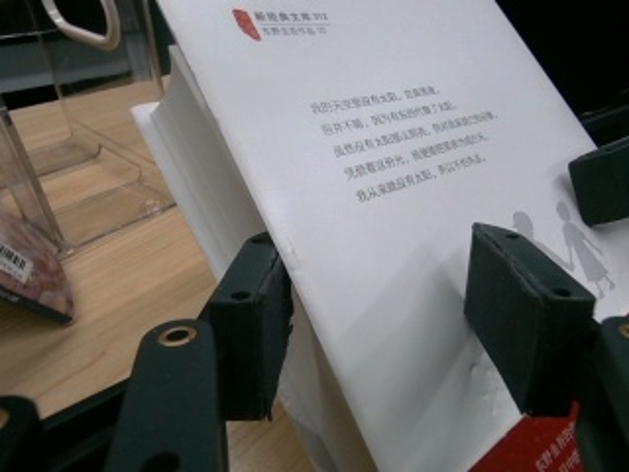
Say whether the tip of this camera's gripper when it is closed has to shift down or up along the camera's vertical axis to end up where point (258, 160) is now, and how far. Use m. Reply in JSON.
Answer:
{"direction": "up", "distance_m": 0.022}

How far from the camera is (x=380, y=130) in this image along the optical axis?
0.372ft

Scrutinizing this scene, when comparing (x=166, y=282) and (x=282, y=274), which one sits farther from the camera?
(x=166, y=282)

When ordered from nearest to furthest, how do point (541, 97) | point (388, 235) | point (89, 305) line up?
point (388, 235) → point (541, 97) → point (89, 305)

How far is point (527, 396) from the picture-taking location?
0.222 ft

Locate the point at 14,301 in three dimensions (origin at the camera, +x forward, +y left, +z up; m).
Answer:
(0.185, 0.126, -0.028)

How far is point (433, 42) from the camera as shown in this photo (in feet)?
0.50

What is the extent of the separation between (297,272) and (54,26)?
1.010 ft

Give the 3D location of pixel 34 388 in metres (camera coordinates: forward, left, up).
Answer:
(0.185, 0.118, -0.065)

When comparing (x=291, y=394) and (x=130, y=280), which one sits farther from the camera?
(x=130, y=280)

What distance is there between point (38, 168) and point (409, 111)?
311 millimetres

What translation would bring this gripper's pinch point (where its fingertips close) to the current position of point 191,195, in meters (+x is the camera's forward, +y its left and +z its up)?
(0.014, 0.052, 0.019)

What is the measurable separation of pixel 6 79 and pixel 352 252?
1.87m

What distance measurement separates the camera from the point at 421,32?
0.500 feet

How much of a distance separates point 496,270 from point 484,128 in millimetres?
81

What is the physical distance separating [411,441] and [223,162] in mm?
76

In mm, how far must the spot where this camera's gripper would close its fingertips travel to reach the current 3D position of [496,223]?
40

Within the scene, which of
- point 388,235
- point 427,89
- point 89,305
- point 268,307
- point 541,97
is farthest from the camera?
point 89,305

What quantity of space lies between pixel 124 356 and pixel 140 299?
0.04 meters

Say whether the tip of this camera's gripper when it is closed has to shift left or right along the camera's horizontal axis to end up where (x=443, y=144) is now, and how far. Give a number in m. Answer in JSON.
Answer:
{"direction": "right", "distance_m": 0.023}

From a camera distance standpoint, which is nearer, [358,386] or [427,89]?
[358,386]

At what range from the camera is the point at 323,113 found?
0.10 metres

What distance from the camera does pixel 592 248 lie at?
14.1 cm

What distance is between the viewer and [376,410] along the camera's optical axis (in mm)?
81

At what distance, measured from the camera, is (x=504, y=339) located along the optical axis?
7.7 centimetres

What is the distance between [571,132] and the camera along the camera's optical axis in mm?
165

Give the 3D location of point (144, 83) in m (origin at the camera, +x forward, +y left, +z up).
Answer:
(0.261, 0.102, 0.092)
